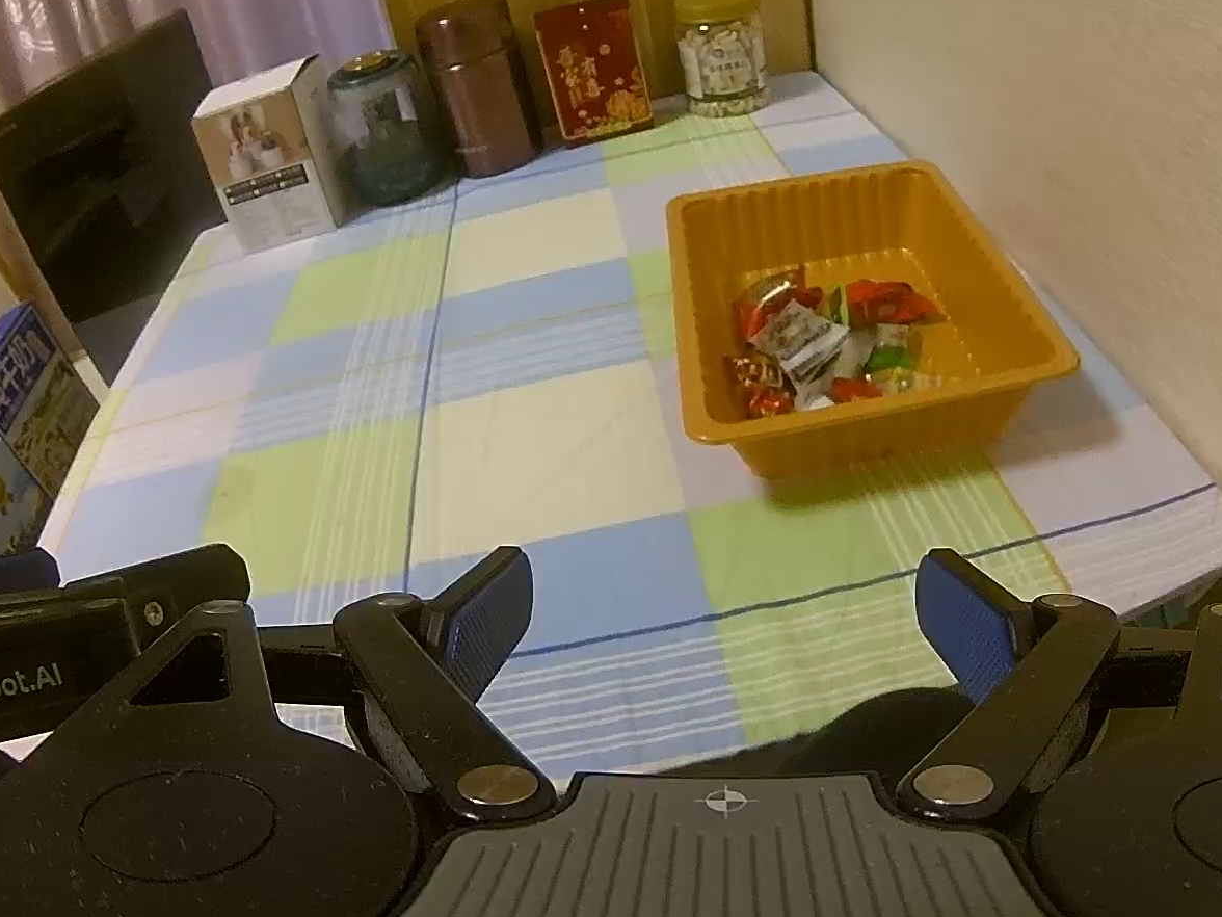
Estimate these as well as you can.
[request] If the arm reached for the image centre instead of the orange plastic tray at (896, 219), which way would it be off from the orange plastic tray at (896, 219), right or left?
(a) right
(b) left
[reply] b
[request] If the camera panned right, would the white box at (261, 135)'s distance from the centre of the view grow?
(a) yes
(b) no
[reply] a
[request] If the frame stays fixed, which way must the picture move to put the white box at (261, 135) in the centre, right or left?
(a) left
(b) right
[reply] b
